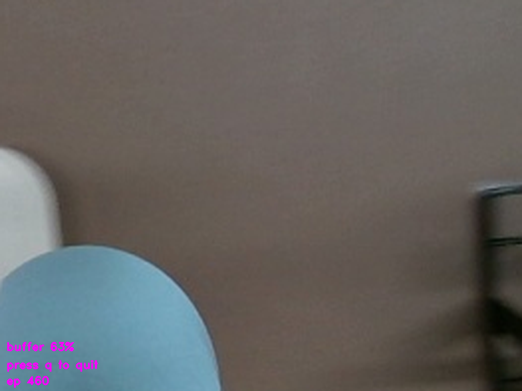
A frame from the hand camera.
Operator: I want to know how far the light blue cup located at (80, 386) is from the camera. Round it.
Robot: 14 cm.
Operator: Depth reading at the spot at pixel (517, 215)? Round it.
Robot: 44 cm.
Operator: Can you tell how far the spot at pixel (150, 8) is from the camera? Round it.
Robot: 39 cm.
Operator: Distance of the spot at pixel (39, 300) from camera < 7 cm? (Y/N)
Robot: N.
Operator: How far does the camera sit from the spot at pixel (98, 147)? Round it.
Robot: 40 cm.
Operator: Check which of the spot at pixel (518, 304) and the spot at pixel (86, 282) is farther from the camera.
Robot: The spot at pixel (518, 304).
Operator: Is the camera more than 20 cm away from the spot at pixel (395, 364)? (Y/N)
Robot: Y.
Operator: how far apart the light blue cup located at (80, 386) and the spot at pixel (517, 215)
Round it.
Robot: 34 cm.
